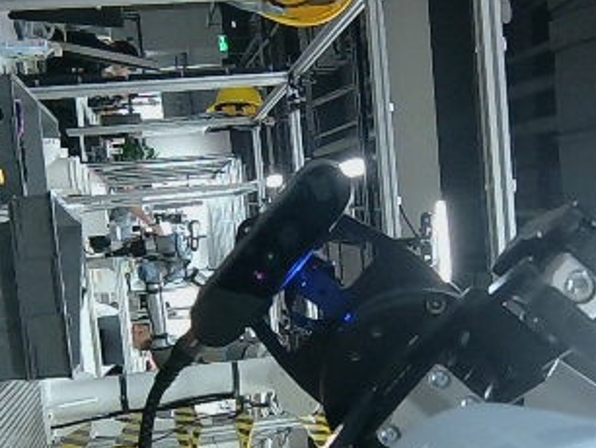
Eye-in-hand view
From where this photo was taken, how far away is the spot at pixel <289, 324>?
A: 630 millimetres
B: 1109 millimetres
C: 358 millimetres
C: 358 millimetres
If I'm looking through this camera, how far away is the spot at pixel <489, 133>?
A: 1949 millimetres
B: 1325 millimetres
B: 1325 millimetres
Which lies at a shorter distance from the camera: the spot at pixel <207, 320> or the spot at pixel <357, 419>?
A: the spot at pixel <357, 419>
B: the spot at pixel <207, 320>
A: the spot at pixel <357, 419>
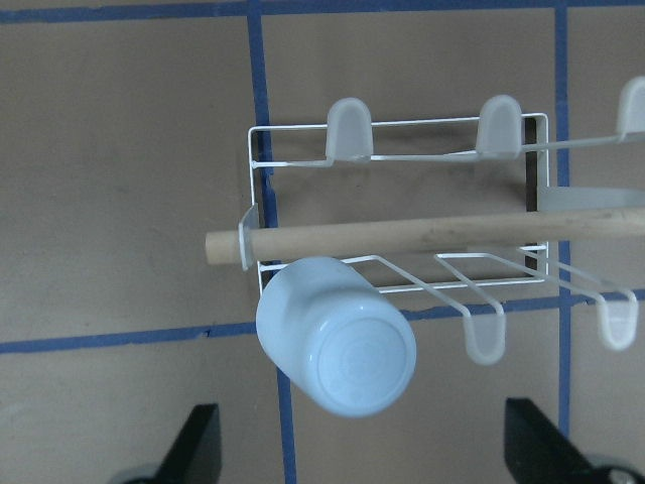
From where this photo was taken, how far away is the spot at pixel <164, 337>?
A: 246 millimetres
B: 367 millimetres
B: 367 millimetres
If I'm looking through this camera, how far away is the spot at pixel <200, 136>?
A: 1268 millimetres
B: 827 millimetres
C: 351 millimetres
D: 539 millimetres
C: 351 millimetres
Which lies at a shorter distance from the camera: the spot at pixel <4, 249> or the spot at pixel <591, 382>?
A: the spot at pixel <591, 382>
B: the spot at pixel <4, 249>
B: the spot at pixel <4, 249>
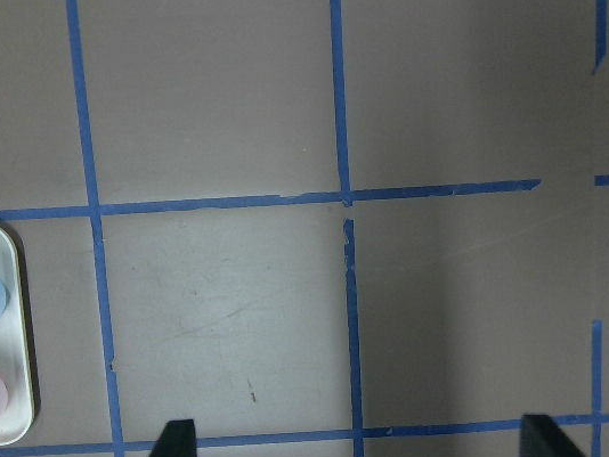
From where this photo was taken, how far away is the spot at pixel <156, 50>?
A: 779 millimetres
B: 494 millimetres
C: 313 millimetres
B: 494 millimetres
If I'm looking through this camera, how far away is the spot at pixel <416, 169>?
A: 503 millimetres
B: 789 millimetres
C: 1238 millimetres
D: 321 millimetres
A: 503 millimetres
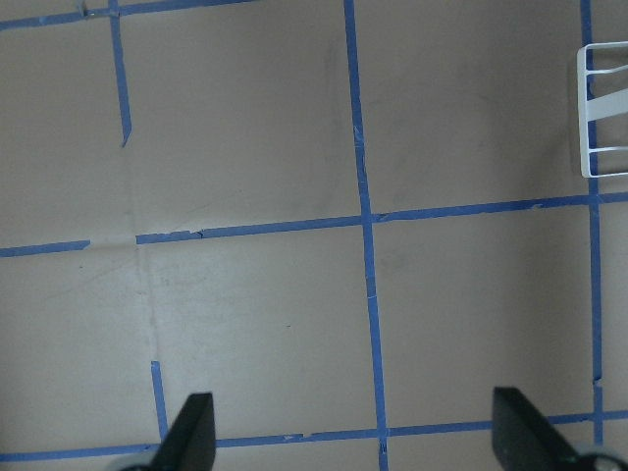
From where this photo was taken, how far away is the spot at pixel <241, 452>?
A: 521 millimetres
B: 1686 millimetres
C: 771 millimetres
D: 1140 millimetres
A: 521 millimetres
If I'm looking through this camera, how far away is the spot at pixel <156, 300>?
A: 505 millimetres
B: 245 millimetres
A: 505 millimetres
